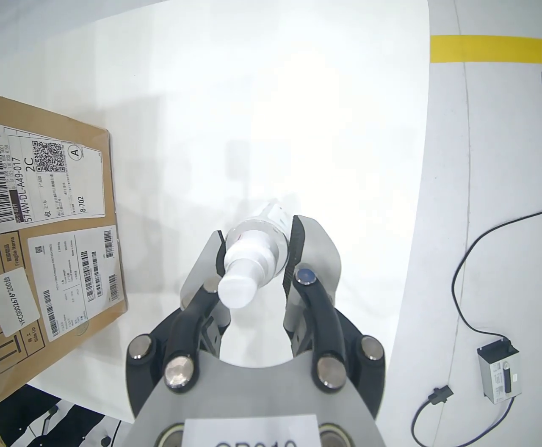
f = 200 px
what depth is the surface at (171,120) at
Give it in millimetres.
221 millimetres

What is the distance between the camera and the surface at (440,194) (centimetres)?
68.2 centimetres

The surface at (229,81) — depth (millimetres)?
204 millimetres

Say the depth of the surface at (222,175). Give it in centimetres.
22.3 centimetres

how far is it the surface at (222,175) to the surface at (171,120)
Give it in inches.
3.4 inches

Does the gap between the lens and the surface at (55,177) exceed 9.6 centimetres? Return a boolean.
true

